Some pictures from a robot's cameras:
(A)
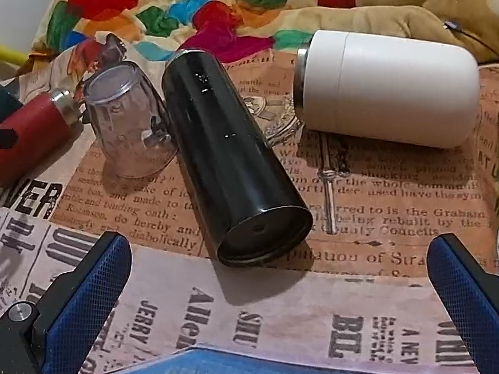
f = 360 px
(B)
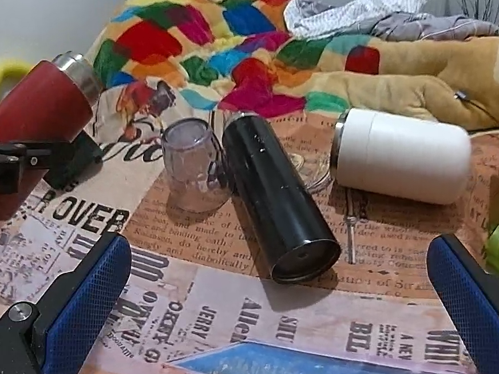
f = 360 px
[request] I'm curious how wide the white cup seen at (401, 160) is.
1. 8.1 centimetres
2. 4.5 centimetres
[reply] 1.
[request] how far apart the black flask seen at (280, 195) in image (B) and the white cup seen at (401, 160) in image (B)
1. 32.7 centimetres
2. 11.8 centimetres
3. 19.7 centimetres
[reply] 2.
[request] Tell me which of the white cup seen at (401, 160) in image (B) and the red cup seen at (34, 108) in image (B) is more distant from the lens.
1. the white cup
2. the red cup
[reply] 1.
